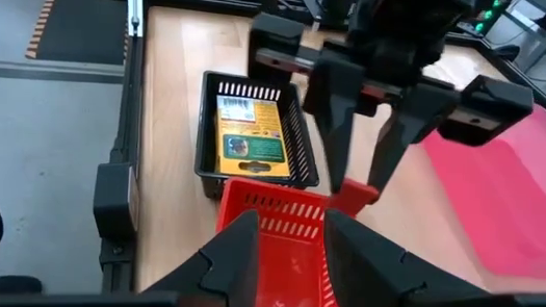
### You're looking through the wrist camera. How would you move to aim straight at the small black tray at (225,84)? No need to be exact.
6 cm to the left; 1 cm up

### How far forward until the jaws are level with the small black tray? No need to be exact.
30 cm

